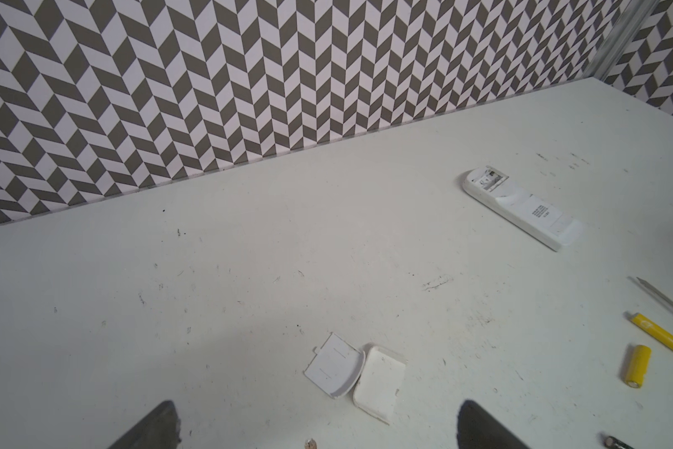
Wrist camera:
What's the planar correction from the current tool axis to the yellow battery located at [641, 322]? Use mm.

right: 338 millimetres, then down: 96 millimetres

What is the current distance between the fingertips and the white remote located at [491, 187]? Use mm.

about 406 millimetres

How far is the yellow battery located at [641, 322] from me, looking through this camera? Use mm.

about 284 millimetres

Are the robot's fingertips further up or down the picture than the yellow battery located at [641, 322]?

down

